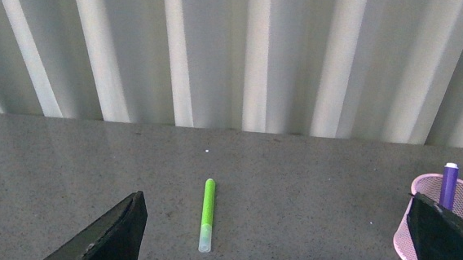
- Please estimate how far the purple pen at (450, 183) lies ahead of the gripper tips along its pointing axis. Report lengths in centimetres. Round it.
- Approximately 24 cm.
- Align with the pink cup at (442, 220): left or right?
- Right.
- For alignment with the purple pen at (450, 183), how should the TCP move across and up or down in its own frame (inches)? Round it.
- 10 in right; 7 in down.
